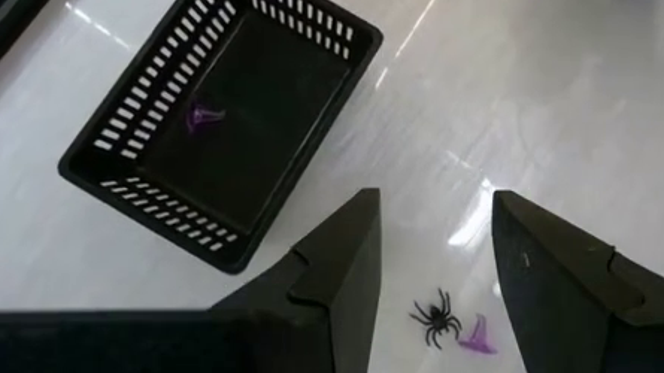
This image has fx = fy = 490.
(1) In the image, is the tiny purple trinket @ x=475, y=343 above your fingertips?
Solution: no
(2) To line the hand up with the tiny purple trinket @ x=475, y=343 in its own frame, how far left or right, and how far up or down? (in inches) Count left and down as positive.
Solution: -1.5, 6.8
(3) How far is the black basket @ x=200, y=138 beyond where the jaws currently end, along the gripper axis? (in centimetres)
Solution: 18.8
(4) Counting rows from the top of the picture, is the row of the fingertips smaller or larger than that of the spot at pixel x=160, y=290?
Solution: smaller
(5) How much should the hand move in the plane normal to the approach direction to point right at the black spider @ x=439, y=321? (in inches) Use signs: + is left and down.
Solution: -0.7, 6.3
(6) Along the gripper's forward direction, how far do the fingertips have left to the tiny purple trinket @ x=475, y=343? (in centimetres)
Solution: 13.8
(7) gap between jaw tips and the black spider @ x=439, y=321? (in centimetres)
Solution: 21.6
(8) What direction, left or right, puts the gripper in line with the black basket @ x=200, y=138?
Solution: left
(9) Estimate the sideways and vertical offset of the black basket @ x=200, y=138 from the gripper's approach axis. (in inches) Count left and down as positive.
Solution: 5.3, 2.2
